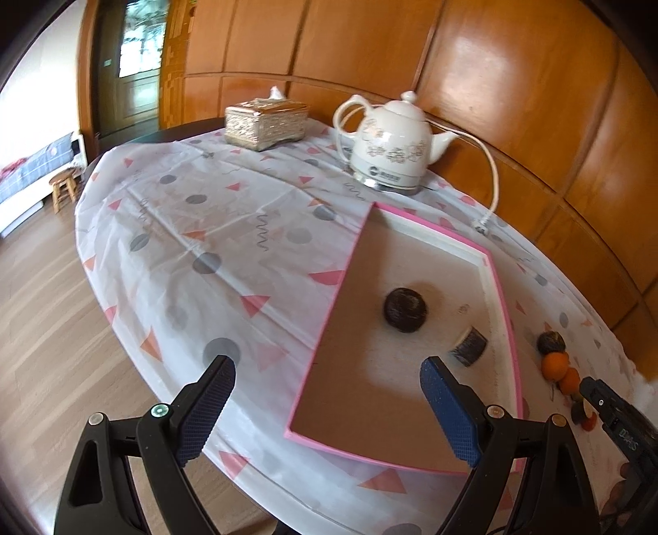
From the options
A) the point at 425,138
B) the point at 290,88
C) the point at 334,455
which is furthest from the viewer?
the point at 290,88

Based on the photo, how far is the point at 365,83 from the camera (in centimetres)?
46.2

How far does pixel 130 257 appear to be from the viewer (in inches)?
8.51

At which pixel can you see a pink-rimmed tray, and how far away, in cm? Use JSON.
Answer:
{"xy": [503, 312], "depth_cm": 23.3}

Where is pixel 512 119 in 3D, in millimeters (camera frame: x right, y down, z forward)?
(372, -335, 318)

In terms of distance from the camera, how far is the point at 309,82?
0.53 m

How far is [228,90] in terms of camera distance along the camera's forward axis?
0.69 metres

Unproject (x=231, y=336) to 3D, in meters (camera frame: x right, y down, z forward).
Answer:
(-0.074, 0.039, 0.186)

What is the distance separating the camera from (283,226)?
0.972 feet

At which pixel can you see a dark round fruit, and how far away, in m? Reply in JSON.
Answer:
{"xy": [405, 309], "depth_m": 0.209}

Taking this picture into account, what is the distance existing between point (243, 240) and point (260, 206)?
0.08m

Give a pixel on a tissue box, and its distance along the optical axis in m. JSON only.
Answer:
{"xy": [265, 122], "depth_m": 0.423}

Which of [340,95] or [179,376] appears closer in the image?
[179,376]

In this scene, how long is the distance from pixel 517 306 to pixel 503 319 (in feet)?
0.36

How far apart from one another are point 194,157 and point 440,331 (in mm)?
507

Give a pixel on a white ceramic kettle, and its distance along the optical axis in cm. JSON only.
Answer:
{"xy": [391, 144], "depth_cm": 36.8}

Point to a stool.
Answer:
(63, 175)

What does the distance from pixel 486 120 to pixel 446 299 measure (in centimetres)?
41.4

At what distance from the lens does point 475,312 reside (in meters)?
0.26

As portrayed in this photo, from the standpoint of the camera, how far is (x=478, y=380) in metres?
0.20

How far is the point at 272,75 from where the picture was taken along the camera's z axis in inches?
22.37

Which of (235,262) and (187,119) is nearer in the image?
(235,262)
